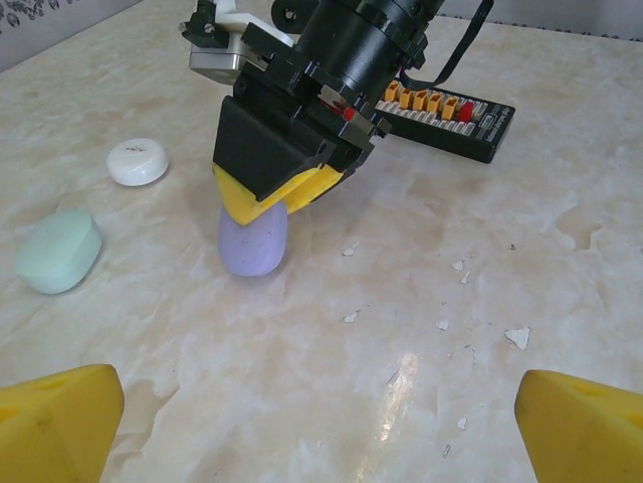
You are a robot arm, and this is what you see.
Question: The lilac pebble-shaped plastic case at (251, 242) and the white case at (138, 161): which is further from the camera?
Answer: the white case

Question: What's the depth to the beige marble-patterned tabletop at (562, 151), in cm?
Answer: approx. 33.6 cm

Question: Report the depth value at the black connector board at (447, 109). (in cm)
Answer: approx. 34.4 cm

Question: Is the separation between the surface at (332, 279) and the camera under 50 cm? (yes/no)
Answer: yes

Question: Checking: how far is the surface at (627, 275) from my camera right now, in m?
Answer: approx. 0.252 m

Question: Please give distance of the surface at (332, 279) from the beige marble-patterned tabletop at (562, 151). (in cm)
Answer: approx. 23.8 cm

